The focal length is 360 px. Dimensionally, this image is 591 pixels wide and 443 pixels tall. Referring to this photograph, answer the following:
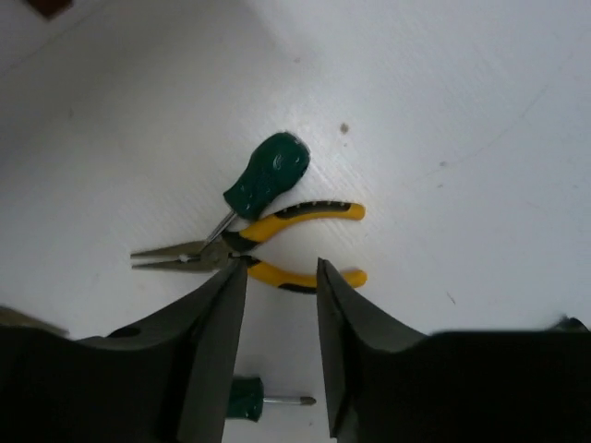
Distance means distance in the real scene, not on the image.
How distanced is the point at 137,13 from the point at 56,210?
145 mm

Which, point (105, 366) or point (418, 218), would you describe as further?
point (418, 218)

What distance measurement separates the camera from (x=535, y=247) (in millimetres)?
256

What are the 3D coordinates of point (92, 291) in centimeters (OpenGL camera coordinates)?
(-14.5, -4.6, -25.6)

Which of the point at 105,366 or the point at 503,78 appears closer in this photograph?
the point at 105,366

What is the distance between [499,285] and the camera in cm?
25.9

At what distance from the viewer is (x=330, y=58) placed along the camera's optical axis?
0.24 meters

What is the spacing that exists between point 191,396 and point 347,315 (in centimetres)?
4.0

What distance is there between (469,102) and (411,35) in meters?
0.06

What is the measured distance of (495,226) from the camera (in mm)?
254

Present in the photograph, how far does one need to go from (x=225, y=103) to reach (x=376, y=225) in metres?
0.13

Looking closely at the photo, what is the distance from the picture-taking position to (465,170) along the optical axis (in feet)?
0.82

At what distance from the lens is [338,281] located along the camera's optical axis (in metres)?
0.12

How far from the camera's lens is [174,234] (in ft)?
0.83

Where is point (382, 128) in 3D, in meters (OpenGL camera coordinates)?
(0.059, 0.067, -0.247)

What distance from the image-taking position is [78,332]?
0.26 metres

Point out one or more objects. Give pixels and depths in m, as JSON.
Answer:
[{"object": "green screwdriver", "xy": [270, 174], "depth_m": 0.222}]
